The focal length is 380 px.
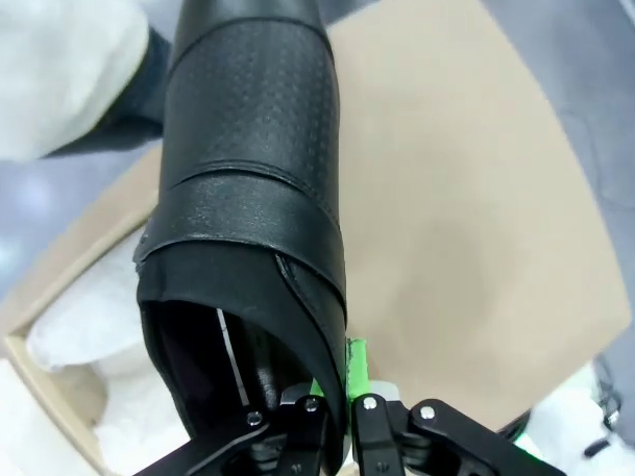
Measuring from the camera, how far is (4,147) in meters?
0.362

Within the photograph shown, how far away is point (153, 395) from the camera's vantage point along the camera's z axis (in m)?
0.385

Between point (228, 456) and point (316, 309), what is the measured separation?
0.047 metres

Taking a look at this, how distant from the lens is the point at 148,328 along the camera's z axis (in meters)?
0.114

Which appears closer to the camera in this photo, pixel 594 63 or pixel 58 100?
pixel 58 100

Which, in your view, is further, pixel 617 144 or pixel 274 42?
pixel 617 144

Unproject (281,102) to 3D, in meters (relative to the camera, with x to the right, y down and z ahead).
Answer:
(-0.012, -0.046, 0.122)

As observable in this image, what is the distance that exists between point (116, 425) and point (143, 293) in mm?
389

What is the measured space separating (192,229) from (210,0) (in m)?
0.102

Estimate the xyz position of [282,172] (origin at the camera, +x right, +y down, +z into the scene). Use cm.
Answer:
(-1.1, -2.0, 11.6)

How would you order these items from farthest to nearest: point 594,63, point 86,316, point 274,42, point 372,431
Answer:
point 594,63 > point 86,316 > point 274,42 > point 372,431

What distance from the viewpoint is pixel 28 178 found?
1451 mm

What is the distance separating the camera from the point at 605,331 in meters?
0.390

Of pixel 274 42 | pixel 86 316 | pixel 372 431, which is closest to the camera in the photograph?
pixel 372 431

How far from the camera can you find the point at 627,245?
1.154 metres

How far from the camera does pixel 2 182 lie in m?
1.477

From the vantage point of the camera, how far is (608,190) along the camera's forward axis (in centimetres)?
114.3

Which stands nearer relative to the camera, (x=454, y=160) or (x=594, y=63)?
(x=454, y=160)

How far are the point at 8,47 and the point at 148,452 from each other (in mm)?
485

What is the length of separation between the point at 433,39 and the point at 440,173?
15.9 centimetres

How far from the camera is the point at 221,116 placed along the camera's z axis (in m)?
0.118

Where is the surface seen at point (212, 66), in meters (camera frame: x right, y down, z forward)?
(-0.037, -0.062, 0.123)
